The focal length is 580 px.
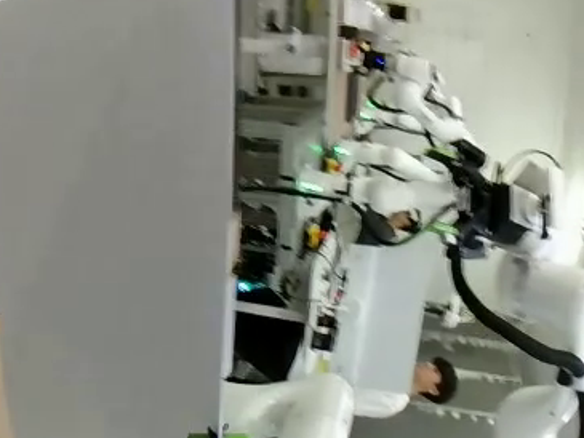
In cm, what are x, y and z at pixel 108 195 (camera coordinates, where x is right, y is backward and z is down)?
(-5.2, -15.7, -0.7)

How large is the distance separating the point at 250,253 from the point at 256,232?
0.755ft

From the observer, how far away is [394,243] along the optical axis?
239.1 centimetres

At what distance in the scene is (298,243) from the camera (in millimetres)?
2518

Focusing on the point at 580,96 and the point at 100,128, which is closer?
the point at 100,128

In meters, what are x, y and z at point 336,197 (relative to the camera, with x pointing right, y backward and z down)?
(0.188, -2.413, -0.092)

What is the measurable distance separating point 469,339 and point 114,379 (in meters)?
5.96

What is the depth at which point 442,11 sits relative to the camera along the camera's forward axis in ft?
16.76

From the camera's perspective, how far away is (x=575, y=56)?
193.56 inches

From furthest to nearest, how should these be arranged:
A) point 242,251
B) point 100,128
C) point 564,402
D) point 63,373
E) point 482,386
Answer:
point 482,386, point 242,251, point 564,402, point 63,373, point 100,128

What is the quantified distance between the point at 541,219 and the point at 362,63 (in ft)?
6.21

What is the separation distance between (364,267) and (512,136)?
11.395 ft

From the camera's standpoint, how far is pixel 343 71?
2245mm

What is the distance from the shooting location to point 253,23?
152.77 inches

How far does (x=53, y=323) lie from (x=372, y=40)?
246.8 cm

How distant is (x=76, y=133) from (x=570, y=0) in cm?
571.9

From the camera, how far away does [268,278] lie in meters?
2.99

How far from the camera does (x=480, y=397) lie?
5.10 m

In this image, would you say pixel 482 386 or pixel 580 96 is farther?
pixel 482 386

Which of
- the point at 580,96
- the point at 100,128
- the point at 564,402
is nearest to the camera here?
the point at 100,128

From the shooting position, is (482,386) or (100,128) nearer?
(100,128)

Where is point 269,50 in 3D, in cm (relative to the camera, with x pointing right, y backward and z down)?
(-7.2, -214.4, -64.4)

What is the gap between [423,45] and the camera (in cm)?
525.8
